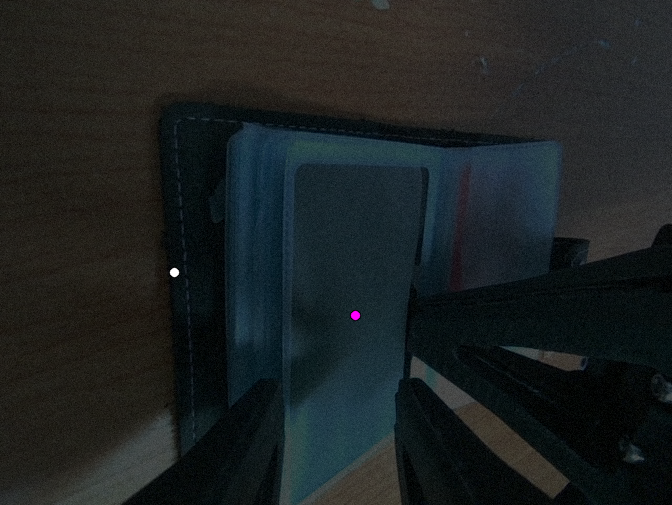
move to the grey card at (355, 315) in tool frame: right 0.4 cm; up 1.0 cm; forward 2.2 cm
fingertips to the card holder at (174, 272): 4.8 cm
